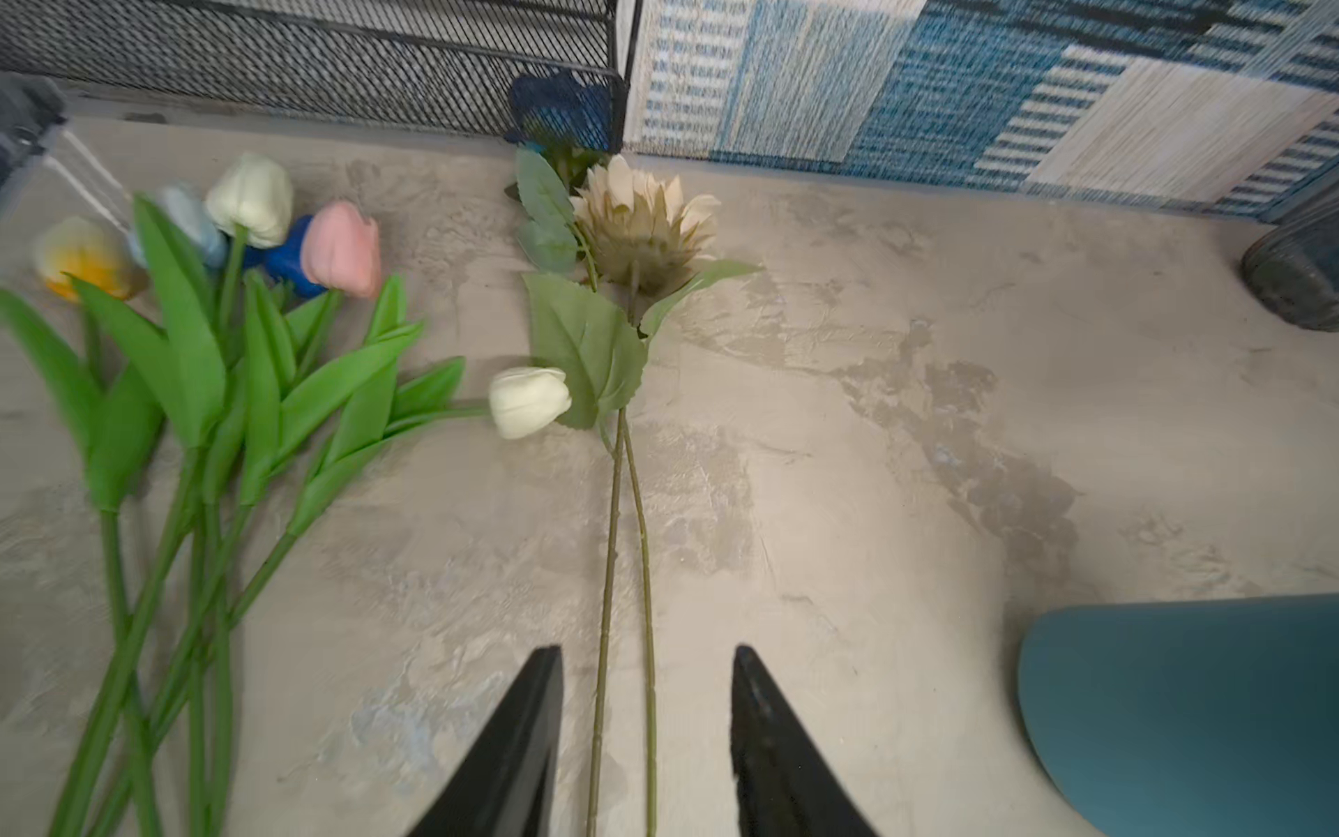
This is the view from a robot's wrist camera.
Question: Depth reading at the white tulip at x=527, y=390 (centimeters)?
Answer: 23.9 centimetres

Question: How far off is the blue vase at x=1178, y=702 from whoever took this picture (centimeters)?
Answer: 17.9 centimetres

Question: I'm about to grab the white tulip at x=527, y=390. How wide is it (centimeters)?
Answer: 3.9 centimetres

